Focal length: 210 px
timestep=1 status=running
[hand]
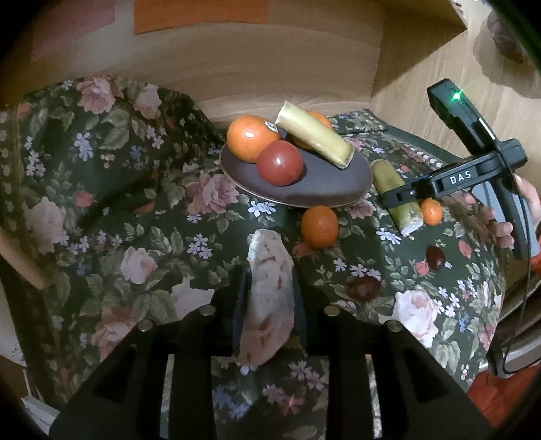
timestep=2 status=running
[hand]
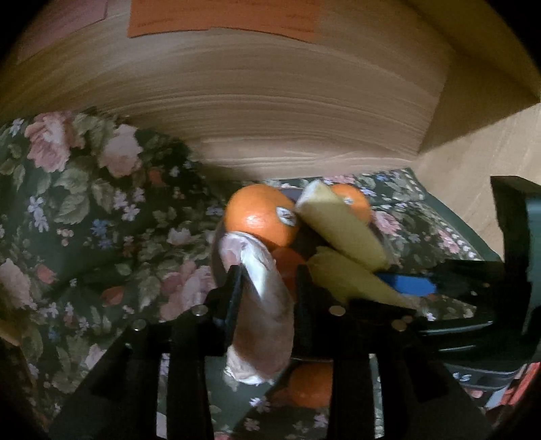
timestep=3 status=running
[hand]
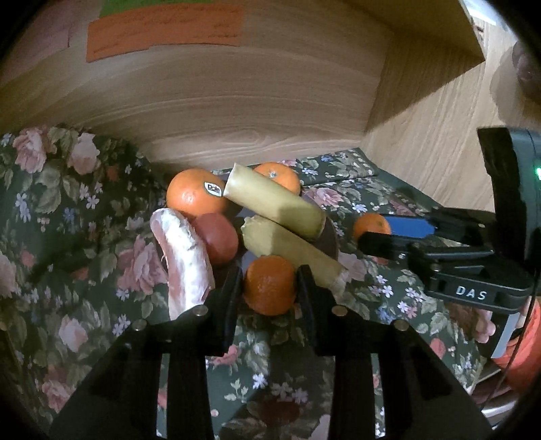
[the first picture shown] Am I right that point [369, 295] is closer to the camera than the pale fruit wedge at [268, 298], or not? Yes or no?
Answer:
No
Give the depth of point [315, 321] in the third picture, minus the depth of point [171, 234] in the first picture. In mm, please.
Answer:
-105
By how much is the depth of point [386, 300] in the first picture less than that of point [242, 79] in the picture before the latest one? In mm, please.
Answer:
52
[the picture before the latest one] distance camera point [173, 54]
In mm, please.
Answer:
146
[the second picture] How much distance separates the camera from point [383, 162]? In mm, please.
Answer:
356
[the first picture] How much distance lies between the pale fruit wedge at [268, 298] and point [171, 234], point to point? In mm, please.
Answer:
120
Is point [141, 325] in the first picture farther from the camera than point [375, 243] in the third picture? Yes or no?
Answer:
No
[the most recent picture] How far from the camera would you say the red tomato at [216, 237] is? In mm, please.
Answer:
163
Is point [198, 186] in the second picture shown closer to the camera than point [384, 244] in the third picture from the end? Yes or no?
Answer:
No
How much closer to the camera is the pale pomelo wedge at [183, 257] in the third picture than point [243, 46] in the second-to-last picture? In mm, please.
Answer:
31
